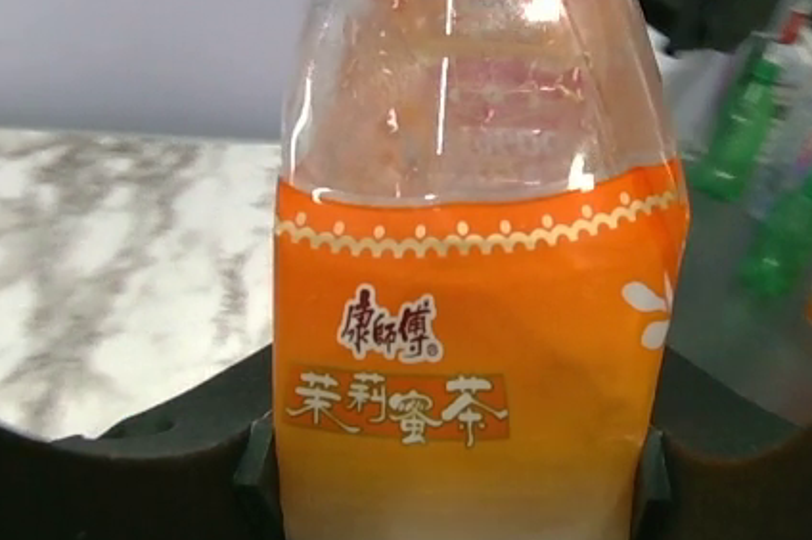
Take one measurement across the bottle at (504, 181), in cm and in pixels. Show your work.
Physical size ≈ 4.1 cm
Endpoints: (280, 181), (680, 181)
Apparent size = 680 - 280 = 400 px
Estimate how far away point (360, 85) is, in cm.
7.4
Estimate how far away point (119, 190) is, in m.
0.74
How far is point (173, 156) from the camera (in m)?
0.78
